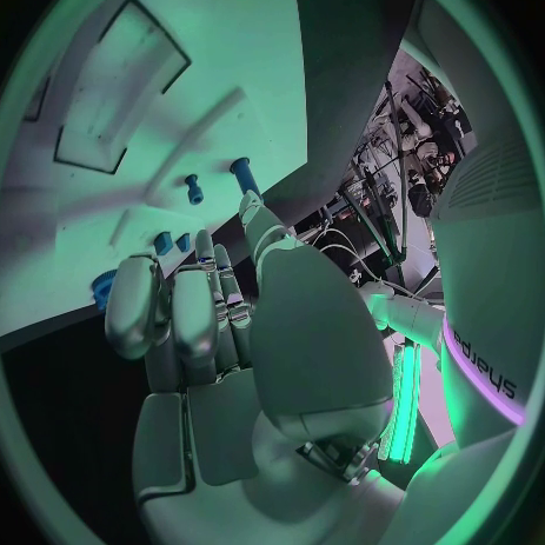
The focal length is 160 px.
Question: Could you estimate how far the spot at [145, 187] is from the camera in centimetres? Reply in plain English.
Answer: It's about 10 centimetres away.

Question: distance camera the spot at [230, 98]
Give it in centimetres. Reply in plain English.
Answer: 8 centimetres, roughly.

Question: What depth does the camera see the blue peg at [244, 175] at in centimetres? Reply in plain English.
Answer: Around 14 centimetres.

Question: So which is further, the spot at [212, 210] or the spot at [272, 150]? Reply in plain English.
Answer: The spot at [212, 210], it's more distant.

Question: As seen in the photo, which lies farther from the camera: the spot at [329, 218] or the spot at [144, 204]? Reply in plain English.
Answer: My answer is the spot at [329, 218].

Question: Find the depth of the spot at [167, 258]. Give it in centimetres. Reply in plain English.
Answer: Its depth is about 23 centimetres.

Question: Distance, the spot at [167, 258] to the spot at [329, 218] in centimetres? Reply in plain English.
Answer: The distance is about 117 centimetres.

